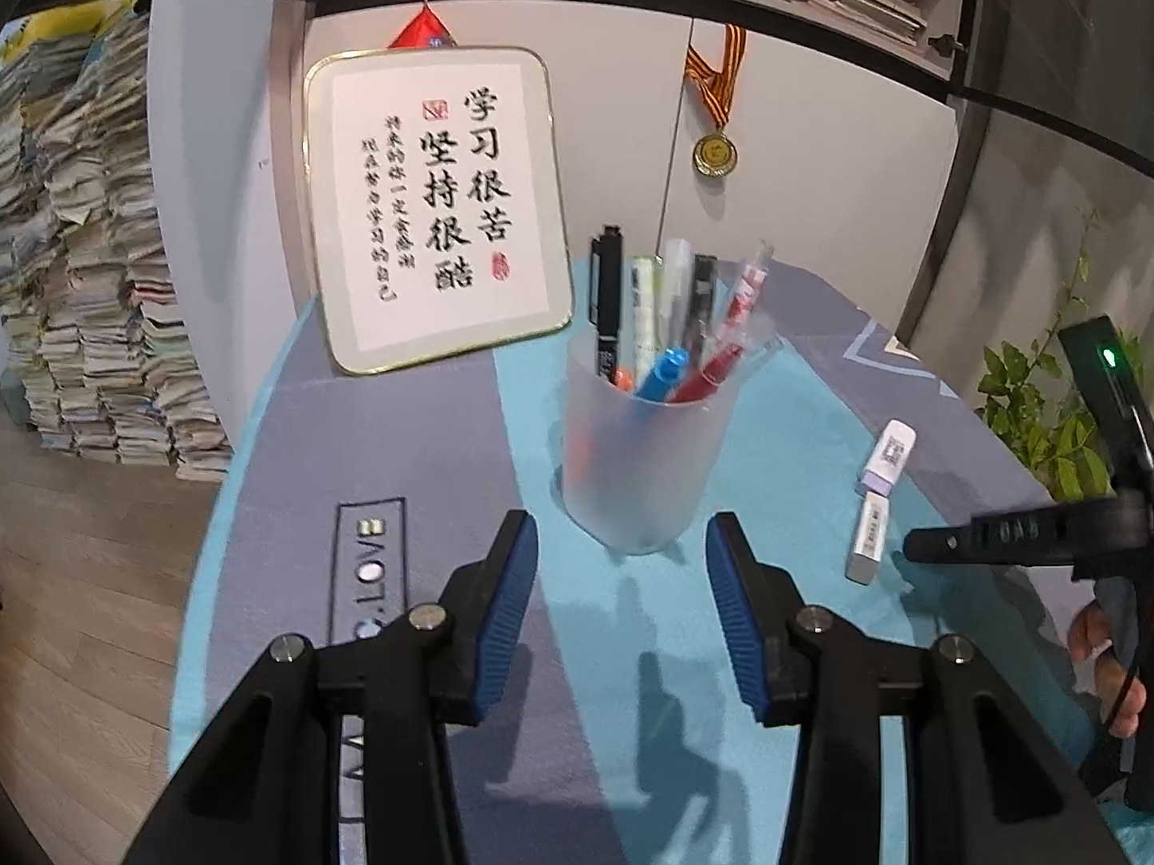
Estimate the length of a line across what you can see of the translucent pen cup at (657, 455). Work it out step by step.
Real size ~ 6.7 cm
Edge pixels: (564, 430), (711, 471)
Size in pixels = sqrt((711 - 564)**2 + (471 - 430)**2) = 153 px
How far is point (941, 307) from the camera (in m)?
0.853
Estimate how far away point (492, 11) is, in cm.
44.5
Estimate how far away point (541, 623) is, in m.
0.192
